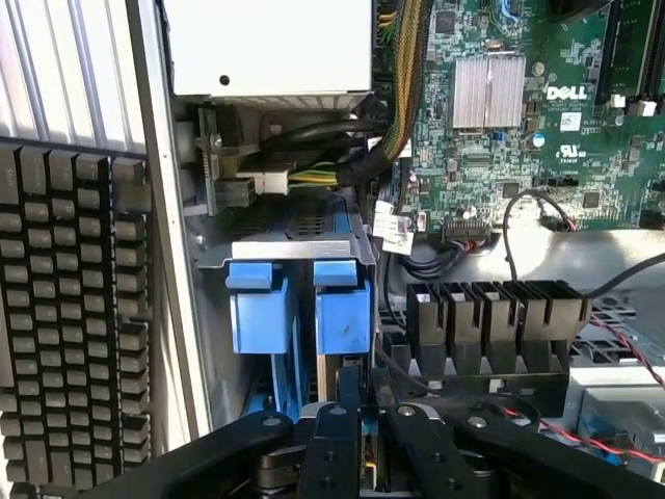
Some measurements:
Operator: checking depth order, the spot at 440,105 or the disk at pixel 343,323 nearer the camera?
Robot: the disk at pixel 343,323
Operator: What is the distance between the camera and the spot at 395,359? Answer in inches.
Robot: 9.3 in
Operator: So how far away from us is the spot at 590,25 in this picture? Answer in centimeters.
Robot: 25.5 cm
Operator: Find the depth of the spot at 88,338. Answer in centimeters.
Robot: 30.9 cm
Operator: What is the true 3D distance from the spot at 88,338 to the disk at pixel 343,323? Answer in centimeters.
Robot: 24.3 cm
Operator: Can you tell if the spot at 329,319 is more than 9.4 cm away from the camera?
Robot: yes
